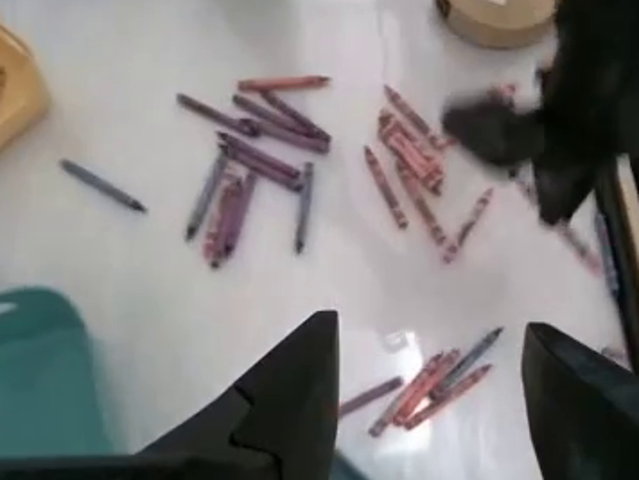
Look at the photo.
distance from camera to the point at <255, 160> ... 577mm.
estimated 3D distance, the point at <198, 123> to the point at <245, 443> ... 560mm.
depth to the point at <580, 448> ... 77mm.
depth at the point at <564, 416> ... 82mm.
the point at <417, 137> depth estimate ... 590mm.
less depth (the point at <245, 443> vs the point at <198, 123>) ... The point at <245, 443>.
